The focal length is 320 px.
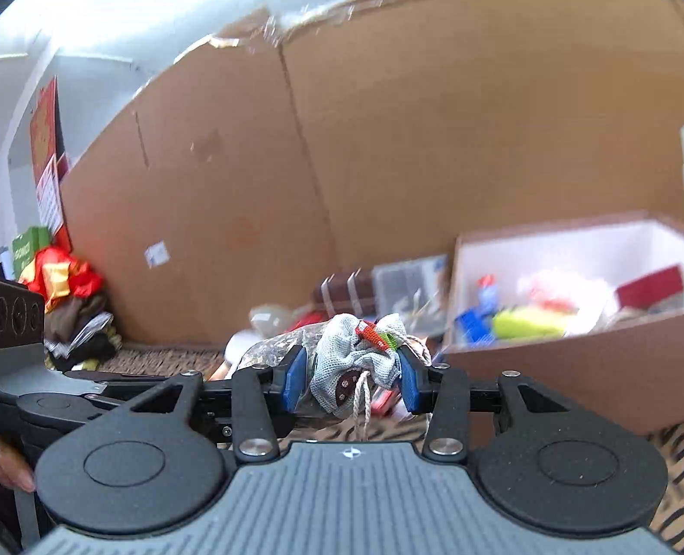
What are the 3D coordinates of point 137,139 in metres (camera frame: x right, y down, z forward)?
(-0.426, -0.283, 0.526)

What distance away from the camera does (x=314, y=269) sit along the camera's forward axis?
0.507m

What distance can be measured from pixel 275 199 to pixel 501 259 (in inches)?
13.45

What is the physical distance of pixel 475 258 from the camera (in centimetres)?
40.3

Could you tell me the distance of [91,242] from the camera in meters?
0.704

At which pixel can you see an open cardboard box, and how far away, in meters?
(559, 341), 0.154 meters

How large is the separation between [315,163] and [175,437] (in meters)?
0.436

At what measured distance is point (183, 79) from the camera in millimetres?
451

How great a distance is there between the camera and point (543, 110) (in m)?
0.306

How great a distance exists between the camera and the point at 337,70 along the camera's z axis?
1.247 feet

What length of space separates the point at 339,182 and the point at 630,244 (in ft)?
1.409

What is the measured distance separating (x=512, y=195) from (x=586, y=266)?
148 millimetres

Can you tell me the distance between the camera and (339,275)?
47.4 cm

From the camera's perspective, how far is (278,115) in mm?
433

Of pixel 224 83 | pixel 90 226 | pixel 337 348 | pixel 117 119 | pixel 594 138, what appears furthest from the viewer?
pixel 90 226

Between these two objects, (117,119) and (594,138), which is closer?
(594,138)

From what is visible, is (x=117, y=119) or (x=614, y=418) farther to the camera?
(x=117, y=119)

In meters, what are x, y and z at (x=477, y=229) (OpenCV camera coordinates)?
(0.177, -0.064, 0.397)
